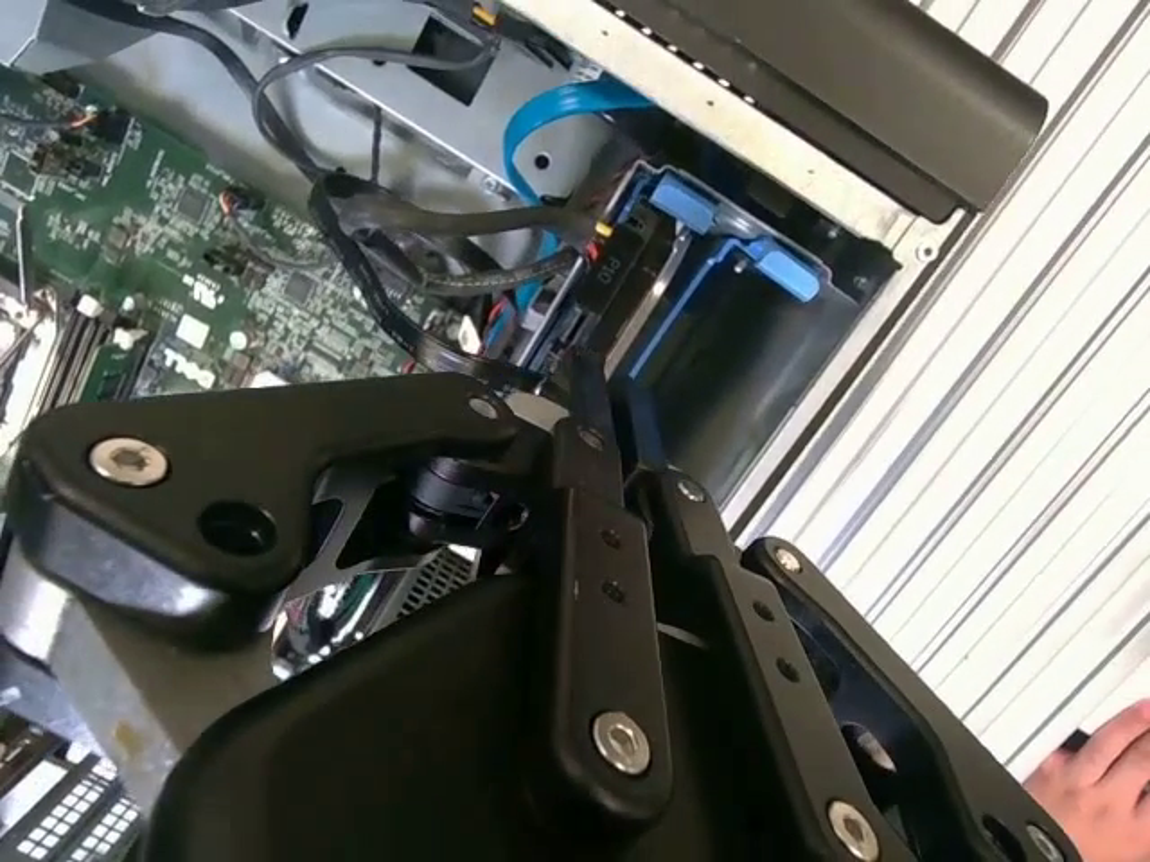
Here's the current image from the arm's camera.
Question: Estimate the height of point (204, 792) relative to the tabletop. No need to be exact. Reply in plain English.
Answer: It's 12 inches up.

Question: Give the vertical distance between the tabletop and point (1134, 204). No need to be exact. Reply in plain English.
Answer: Its height is 0 inches.

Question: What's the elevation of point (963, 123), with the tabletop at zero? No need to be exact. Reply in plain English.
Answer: Its height is 6 inches.

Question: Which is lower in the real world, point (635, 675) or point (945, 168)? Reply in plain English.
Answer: It's point (945, 168).

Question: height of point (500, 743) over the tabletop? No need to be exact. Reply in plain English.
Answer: It's 11 inches up.

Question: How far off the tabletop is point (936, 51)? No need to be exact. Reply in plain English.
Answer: It's 6 inches up.

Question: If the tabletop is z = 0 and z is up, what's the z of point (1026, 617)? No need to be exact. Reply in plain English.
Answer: Its height is 0 inches.

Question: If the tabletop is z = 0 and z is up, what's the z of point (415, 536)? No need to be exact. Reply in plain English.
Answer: It's 9 inches up.

